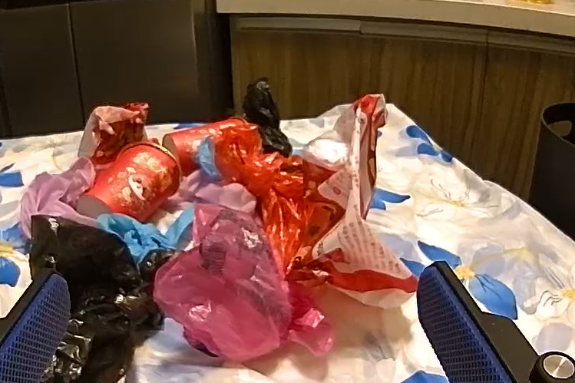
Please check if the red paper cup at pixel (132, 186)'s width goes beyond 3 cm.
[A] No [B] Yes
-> B
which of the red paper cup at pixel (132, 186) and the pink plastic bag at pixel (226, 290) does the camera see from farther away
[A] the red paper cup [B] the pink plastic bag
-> A
